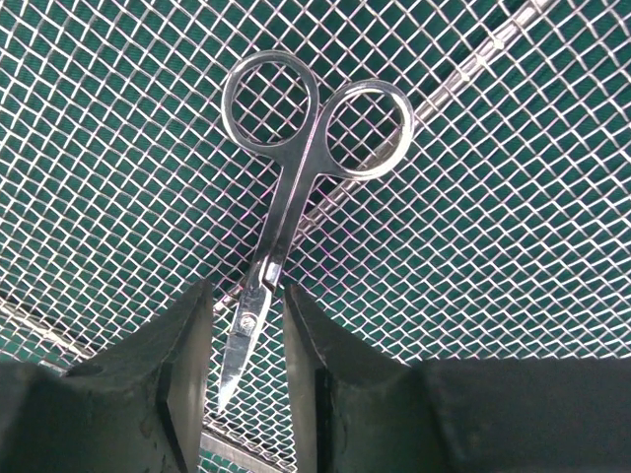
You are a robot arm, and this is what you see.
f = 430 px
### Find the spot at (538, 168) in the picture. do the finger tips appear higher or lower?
lower

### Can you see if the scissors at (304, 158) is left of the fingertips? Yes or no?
no

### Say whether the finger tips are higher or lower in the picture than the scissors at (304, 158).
lower

